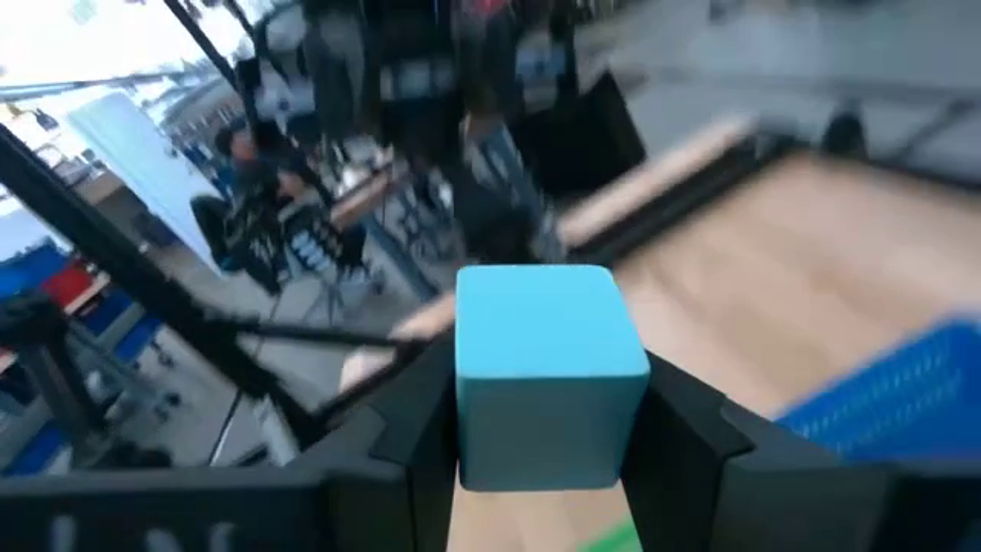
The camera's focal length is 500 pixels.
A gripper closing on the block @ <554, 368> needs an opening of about 3.0 cm.
